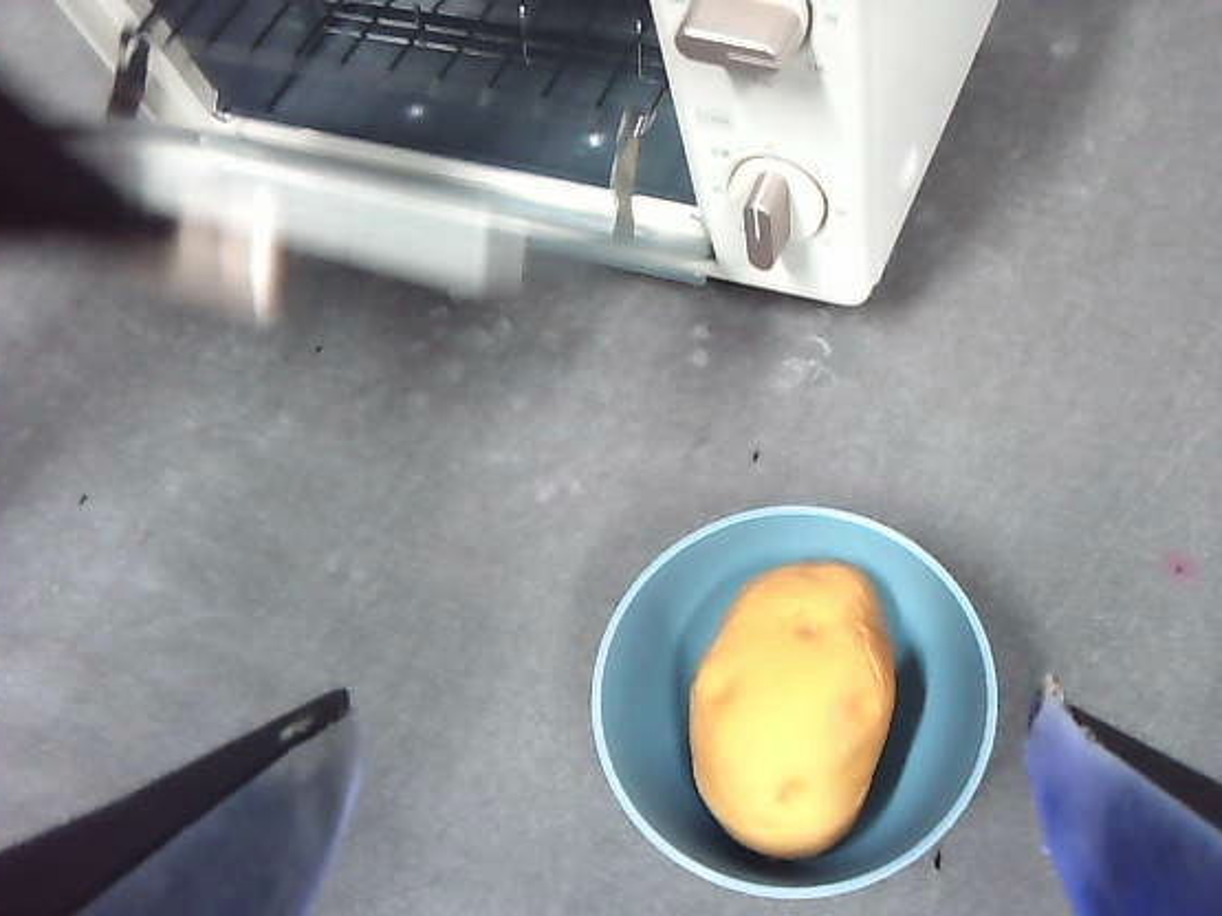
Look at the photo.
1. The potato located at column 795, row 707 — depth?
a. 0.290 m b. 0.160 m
a
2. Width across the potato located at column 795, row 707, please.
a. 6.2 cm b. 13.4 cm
a
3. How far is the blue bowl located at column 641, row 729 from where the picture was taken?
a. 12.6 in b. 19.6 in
a
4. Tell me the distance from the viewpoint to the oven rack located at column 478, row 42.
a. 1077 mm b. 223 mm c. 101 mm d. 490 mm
d
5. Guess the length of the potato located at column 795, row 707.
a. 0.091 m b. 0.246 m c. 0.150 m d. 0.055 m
a
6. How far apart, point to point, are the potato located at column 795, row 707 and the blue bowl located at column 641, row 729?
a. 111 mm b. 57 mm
b
